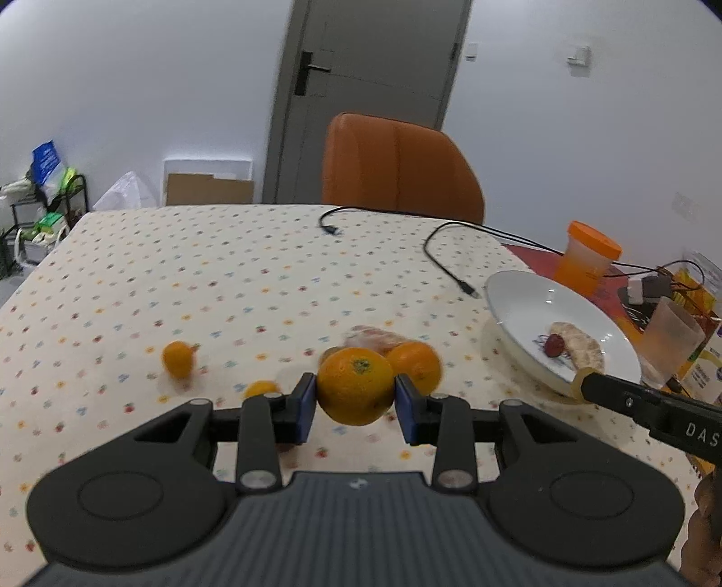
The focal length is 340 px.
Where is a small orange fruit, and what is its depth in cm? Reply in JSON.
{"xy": [354, 382], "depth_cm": 12.5}
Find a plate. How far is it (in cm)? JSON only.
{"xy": [525, 302], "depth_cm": 36.6}
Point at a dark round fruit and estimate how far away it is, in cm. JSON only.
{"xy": [555, 345], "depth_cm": 29.8}
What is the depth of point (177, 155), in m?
1.36
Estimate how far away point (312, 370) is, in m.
0.24
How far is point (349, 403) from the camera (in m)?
0.12
